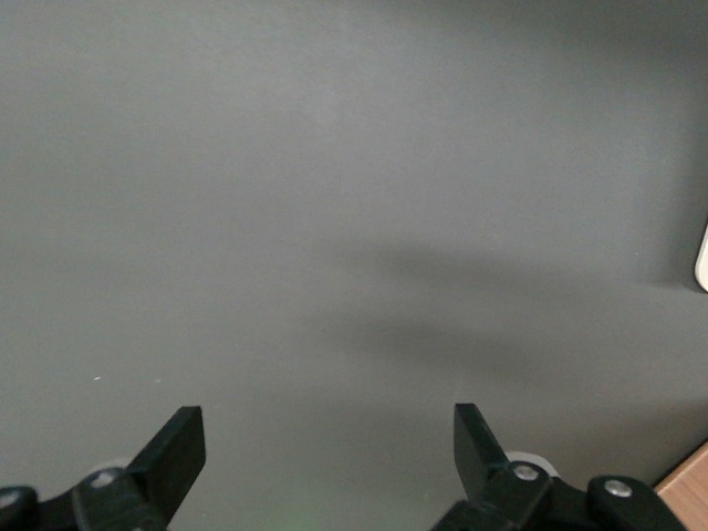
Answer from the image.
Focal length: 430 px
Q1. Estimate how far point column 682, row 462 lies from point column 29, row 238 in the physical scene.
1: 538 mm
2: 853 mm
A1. 2: 853 mm

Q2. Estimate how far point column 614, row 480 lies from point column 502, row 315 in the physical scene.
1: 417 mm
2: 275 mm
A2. 1: 417 mm

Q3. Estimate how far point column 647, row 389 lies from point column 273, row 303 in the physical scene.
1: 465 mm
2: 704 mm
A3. 1: 465 mm

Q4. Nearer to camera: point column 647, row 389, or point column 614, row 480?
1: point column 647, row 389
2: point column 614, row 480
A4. 2: point column 614, row 480

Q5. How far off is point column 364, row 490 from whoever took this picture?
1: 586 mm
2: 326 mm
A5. 1: 586 mm

